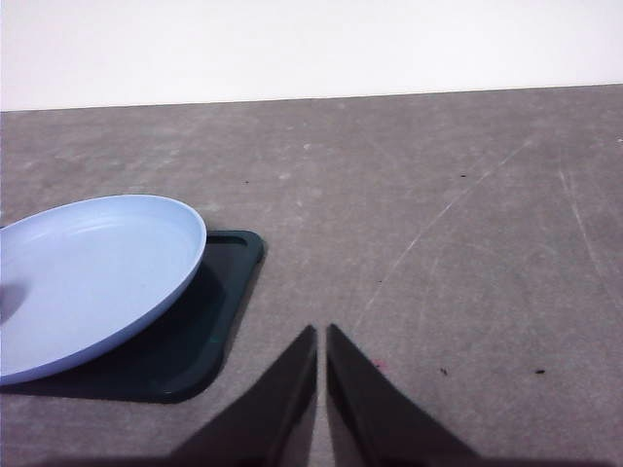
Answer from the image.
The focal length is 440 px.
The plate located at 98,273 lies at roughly 33.3 cm from the camera.
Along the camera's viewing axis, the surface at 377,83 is 67.5 cm out.
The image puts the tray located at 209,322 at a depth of 28.8 cm.
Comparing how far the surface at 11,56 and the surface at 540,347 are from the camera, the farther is the surface at 11,56.
